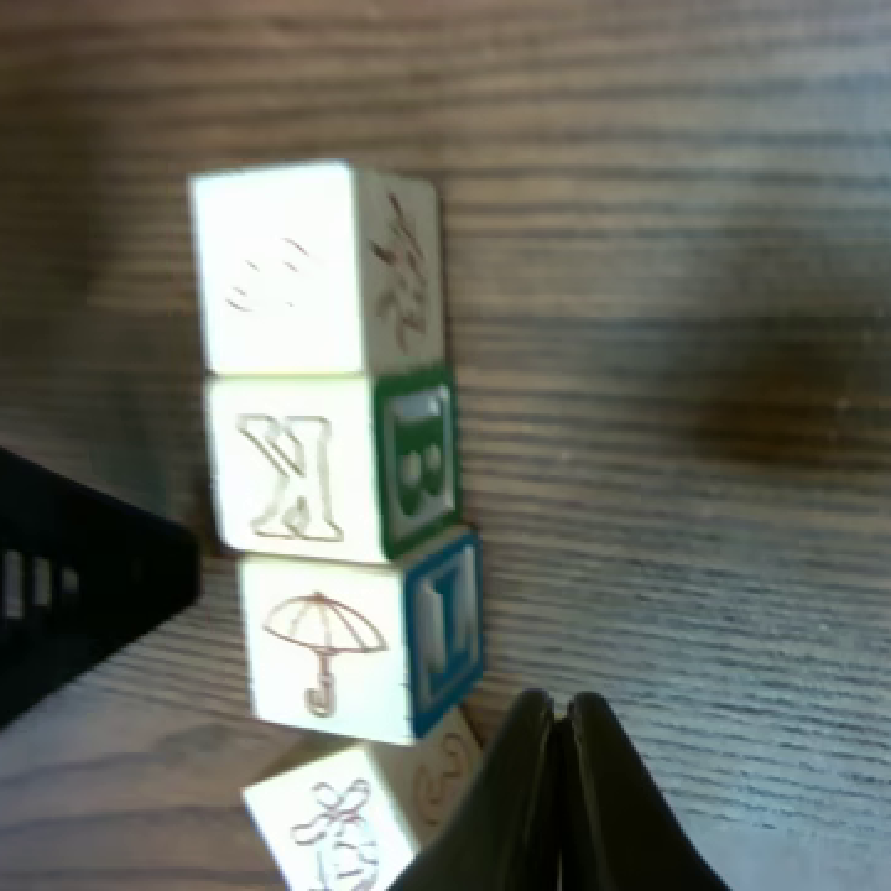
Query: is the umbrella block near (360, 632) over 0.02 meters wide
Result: Yes.
